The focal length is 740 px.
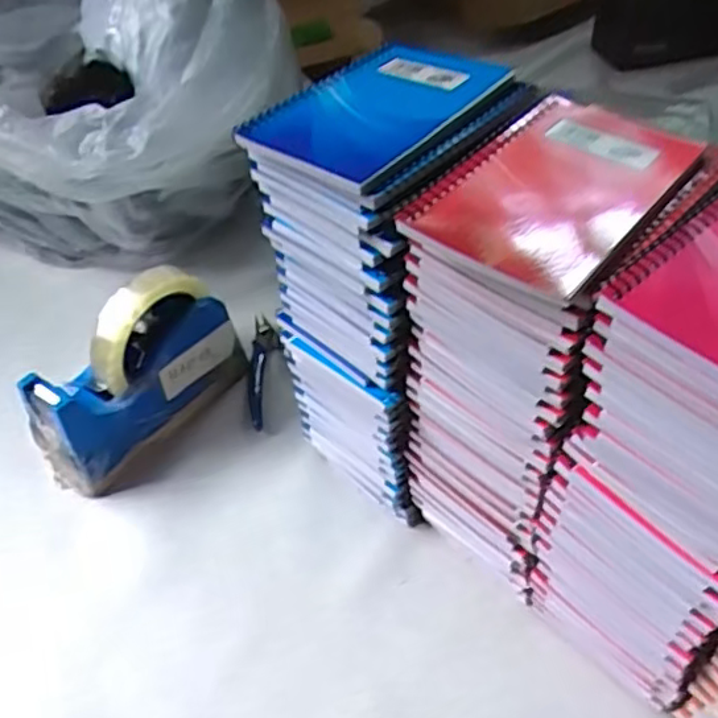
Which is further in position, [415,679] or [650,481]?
[415,679]

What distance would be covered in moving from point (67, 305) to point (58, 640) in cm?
37.8

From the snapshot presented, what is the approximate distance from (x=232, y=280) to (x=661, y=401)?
495 millimetres

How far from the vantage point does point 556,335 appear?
0.303 meters

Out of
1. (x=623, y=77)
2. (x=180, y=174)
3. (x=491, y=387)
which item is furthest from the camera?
(x=623, y=77)

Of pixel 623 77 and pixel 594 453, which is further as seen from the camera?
pixel 623 77

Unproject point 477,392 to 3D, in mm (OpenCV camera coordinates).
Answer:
(58, 17, 368)

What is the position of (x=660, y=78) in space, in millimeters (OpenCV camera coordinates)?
(361, -336, 893)

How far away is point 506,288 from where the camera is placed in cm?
30.5

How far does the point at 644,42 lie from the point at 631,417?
0.736 m

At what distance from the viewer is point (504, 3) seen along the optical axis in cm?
94.5

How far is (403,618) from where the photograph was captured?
46.1 centimetres

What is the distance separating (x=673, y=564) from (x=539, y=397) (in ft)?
0.296

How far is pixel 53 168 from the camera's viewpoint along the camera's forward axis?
52.4 centimetres

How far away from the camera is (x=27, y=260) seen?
72.6 cm

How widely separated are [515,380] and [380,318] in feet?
0.276

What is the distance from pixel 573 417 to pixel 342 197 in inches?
5.62

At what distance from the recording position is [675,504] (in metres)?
0.302

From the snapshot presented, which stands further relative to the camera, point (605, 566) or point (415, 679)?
point (415, 679)

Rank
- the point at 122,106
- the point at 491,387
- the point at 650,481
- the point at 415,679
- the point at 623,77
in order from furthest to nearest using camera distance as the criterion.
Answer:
the point at 623,77 → the point at 122,106 → the point at 415,679 → the point at 491,387 → the point at 650,481

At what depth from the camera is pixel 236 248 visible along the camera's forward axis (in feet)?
2.331

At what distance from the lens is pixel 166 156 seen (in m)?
0.545

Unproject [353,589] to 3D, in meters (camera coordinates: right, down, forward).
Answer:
(-0.004, 0.148, 0.479)
